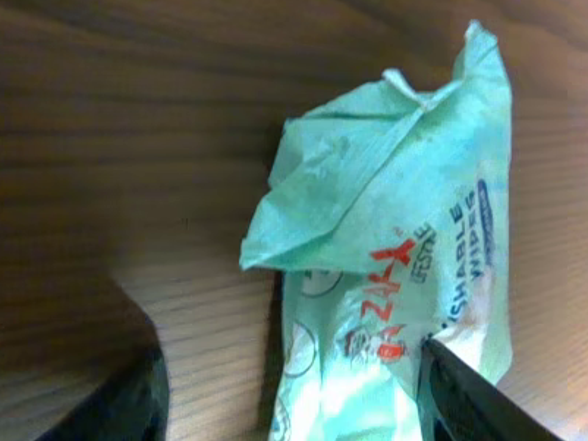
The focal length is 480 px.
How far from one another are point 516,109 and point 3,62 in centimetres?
14.7

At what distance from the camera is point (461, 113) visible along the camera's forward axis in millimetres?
106

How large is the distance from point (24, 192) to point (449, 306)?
84 millimetres

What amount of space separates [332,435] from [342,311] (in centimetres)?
3.0

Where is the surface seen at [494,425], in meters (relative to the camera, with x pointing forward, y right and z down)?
(0.065, 0.027, 0.028)

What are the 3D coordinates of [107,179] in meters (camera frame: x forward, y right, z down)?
(0.083, -0.033, -0.007)

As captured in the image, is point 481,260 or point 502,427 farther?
point 481,260

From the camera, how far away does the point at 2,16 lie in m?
0.07

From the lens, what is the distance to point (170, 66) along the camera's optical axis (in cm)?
8.5

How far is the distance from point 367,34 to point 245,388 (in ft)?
0.29

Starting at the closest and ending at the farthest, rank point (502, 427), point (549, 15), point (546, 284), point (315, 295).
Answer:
point (502, 427)
point (315, 295)
point (549, 15)
point (546, 284)

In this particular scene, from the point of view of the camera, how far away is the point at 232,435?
0.12 m

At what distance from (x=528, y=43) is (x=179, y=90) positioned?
121mm

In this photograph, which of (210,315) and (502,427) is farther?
(210,315)

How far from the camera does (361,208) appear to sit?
96mm

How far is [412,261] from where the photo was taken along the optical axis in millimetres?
99

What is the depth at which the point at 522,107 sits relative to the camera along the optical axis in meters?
0.16

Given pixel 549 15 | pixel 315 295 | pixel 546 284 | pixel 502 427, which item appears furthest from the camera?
pixel 546 284

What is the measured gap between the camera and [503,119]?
113 mm

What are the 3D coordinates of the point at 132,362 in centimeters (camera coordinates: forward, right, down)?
(8.6, -2.9, 2.6)

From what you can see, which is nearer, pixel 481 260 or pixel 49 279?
pixel 49 279

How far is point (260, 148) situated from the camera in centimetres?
10.1

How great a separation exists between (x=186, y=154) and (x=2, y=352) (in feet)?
0.15
